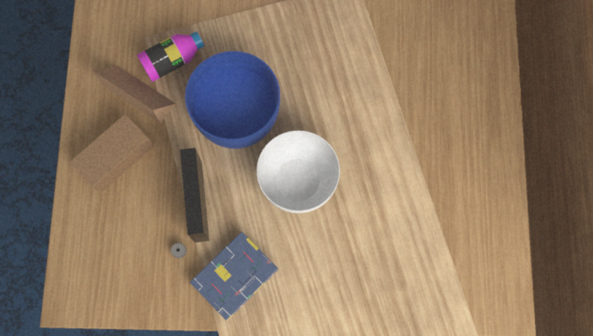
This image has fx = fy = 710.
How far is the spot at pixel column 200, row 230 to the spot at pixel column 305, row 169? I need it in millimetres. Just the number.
220
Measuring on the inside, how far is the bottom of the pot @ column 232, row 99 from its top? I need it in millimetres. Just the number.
64
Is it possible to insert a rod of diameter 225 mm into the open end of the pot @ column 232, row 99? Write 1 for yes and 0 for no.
0
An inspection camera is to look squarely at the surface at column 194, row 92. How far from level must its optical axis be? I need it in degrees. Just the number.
6
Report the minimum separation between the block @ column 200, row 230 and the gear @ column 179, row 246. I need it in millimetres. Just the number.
16
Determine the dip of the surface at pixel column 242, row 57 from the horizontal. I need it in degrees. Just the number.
88
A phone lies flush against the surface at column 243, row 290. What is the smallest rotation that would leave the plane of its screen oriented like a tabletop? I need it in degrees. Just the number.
0
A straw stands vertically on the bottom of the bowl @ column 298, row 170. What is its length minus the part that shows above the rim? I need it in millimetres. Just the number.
65
